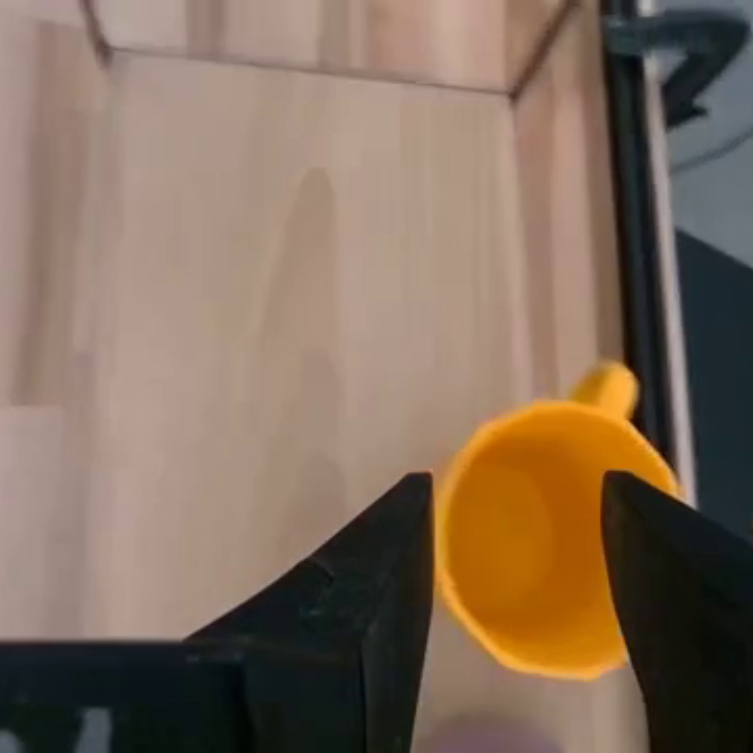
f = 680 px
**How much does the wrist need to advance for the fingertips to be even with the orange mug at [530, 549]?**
15.8 cm

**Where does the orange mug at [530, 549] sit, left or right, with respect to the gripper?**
right

